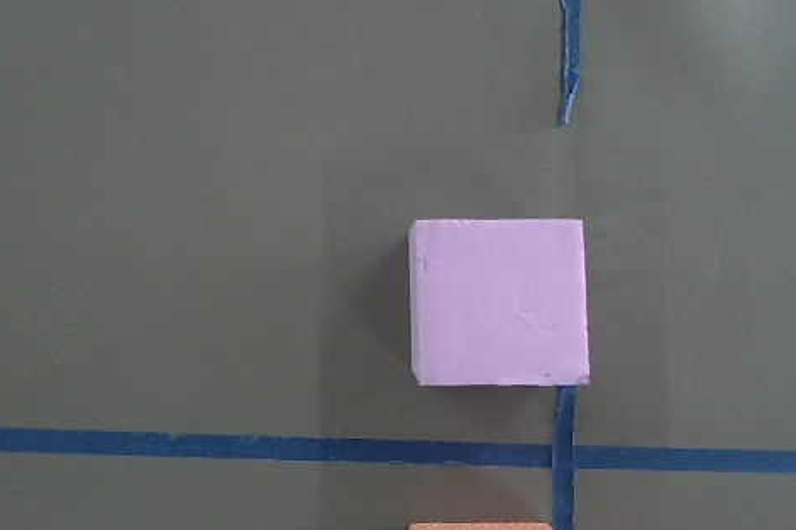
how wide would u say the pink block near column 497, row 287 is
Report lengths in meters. 0.063 m
